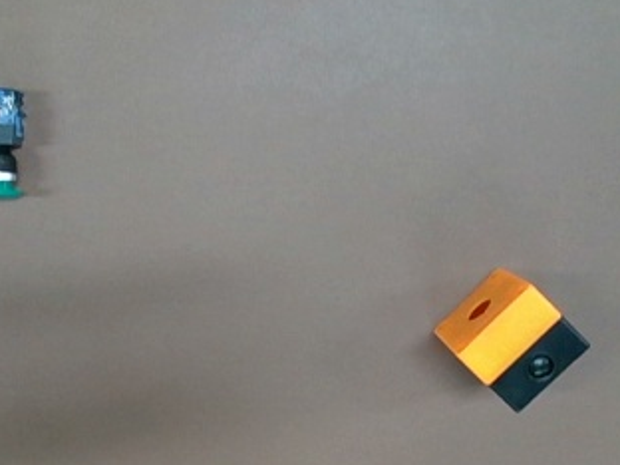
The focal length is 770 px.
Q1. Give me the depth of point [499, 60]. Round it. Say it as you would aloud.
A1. twenty-four inches

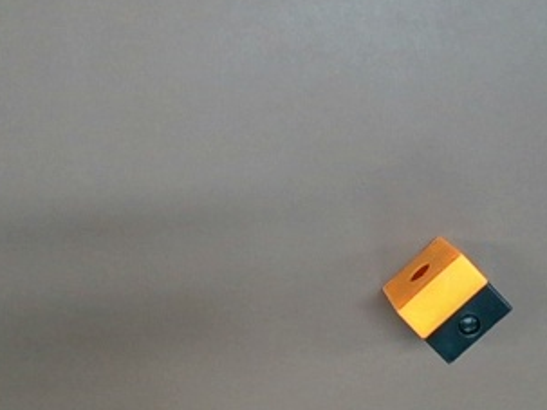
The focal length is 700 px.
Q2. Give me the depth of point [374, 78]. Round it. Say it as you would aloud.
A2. twenty-four inches

